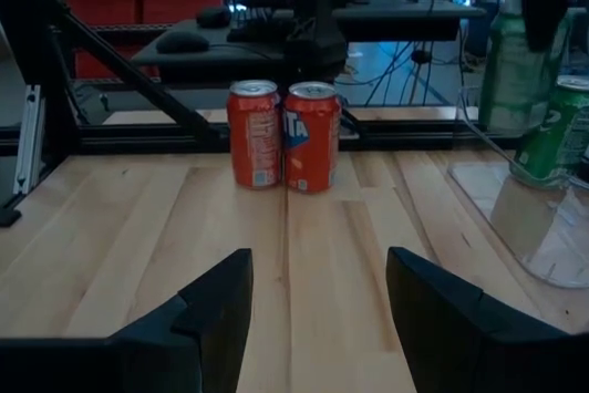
Prompt: Which way and how far, horizontally and vertically, to line the fingers up with the red can located at (312, 106) in centimetres? Reply in plain English.
Response: Move 2.7cm right and 1.4cm up.

Prompt: After going 70cm forward, am I still short of the red can located at (312, 106)? Answer yes or no.
Response: no

